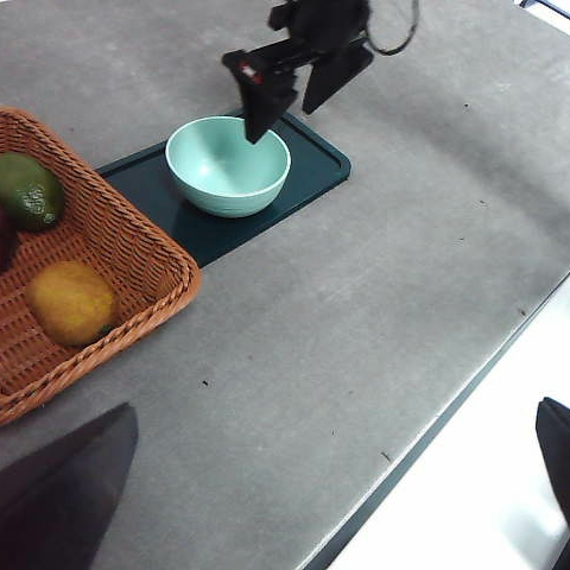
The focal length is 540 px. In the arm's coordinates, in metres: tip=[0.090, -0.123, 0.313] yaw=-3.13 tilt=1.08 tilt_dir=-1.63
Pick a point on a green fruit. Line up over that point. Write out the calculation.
Green fruit: pixel (24, 190)
Where the gripper would land: below the image
Gap right in the image: about -0.239 m
Gap up in the image: about 0.304 m
Image right, in the arm's axes = (cos(yaw), sin(yaw)) = (cos(-3.13), sin(-3.13)) = (-1.000, -0.012)
Image up, in the arm's axes = (-sin(yaw), cos(yaw)) = (0.012, -1.000)
Move = gap right * image right + gap up * image up = -0.239 * (-1.000, -0.012) + 0.304 * (0.012, -1.000) = (0.243, -0.301) m
Goal = tip + move = (0.090, -0.123) + (0.243, -0.301) = (0.333, -0.424) m
Distance to move = sqrt(0.243^2 + (-0.301)^2) = 0.387 m
Lined up before the move (within 0.02 m)? 0.387 >= 0.02, so no
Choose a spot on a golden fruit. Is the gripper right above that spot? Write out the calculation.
Golden fruit: pixel (73, 303)
Where the gripper would land: below the image
Gap right in the image: about -0.172 m
Gap up in the image: about 0.198 m
Image right, in the arm's axes = (cos(yaw), sin(yaw)) = (cos(-3.13), sin(-3.13)) = (-1.000, -0.012)
Image up, in the arm's axes = (-sin(yaw), cos(yaw)) = (0.012, -1.000)
Move = gap right * image right + gap up * image up = -0.172 * (-1.000, -0.012) + 0.198 * (0.012, -1.000) = (0.174, -0.196) m
Goal = tip + move = (0.090, -0.123) + (0.174, -0.196) = (0.264, -0.319) m
Distance to move = sqrt(0.174^2 + (-0.196)^2) = 0.262 m
Lined up (within 0.02 m)? 0.262 >= 0.02, so no
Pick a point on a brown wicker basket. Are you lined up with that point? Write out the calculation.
Brown wicker basket: pixel (128, 238)
Where the gripper would land: below the image
Gap right in the image: about -0.150 m
Gap up in the image: about 0.275 m
Image right, in the arm's axes = (cos(yaw), sin(yaw)) = (cos(-3.13), sin(-3.13)) = (-1.000, -0.012)
Image up, in the arm's axes = (-sin(yaw), cos(yaw)) = (0.012, -1.000)
Move = gap right * image right + gap up * image up = -0.150 * (-1.000, -0.012) + 0.275 * (0.012, -1.000) = (0.153, -0.273) m
Goal = tip + move = (0.090, -0.123) + (0.153, -0.273) = (0.243, -0.396) m
Distance to move = sqrt(0.153^2 + (-0.273)^2) = 0.313 m
Lined up (within 0.02 m)? 0.313 >= 0.02, so no
